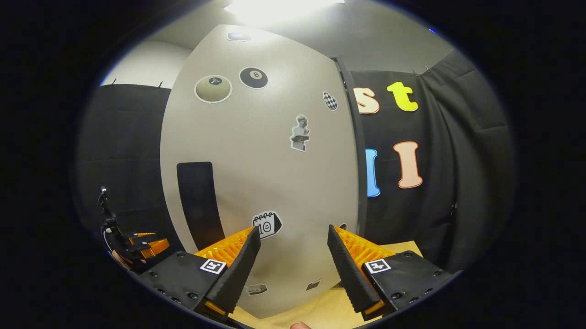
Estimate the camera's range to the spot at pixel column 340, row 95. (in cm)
28.4 centimetres or so.
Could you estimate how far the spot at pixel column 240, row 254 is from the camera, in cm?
Approximately 8.5 centimetres.
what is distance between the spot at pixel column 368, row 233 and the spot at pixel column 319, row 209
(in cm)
roughly 70.3 centimetres
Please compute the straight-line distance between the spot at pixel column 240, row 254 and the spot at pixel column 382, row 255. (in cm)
I'd say 10.7 centimetres.
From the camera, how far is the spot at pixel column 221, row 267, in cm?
Its depth is about 6.1 centimetres.
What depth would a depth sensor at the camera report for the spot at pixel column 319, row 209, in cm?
Approximately 22.0 centimetres.
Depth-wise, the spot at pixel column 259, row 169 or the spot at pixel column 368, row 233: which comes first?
I'd say the spot at pixel column 259, row 169.
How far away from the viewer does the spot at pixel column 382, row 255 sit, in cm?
It's about 7.7 centimetres away.
